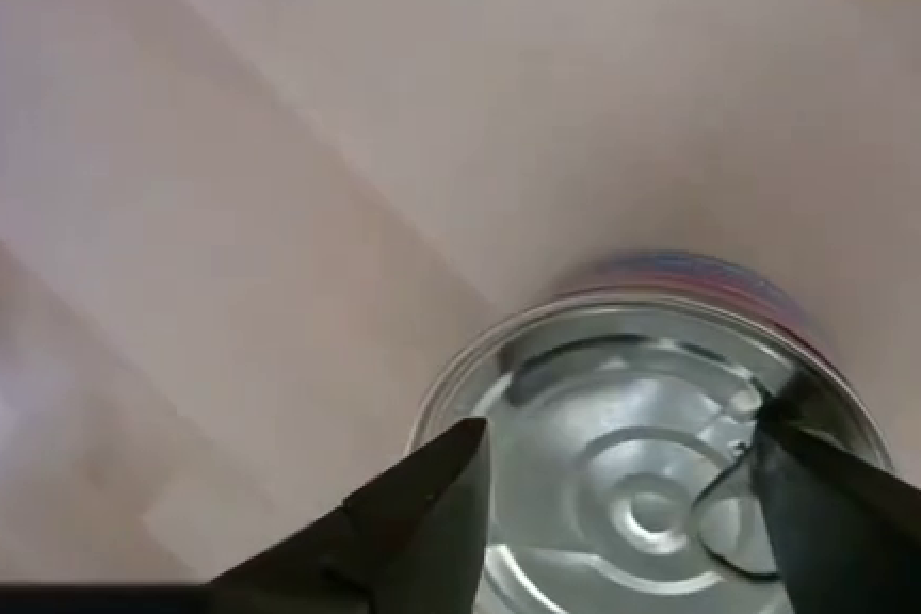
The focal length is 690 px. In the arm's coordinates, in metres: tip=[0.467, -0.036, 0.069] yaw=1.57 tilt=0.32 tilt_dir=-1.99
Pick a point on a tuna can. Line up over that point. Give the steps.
Tuna can: pixel (621, 378)
Spot straight below the gripper: (631, 429)
Error right in the picture ~ -0.002 m
Error up in the picture ~ 0.009 m
Picture right, in the arm's axes = (cos(yaw), sin(yaw)) = (cos(1.57), sin(1.57)) = (0.001, 1.000)
Picture up, in the arm's axes = (-sin(yaw), cos(yaw)) = (-1.000, 0.001)
Move = error right * picture right + error up * picture up = -0.002 * (0.001, 1.000) + 0.009 * (-1.000, 0.001) = (-0.009, -0.002) m
Target = tip + move = (0.467, -0.036) + (-0.009, -0.002) = (0.458, -0.038) m
Distance to move = sqrt((-0.009)**2 + (-0.002)**2) = 0.009 m
Already lined up (within 0.02 m)? 0.009 < 0.02, so yes
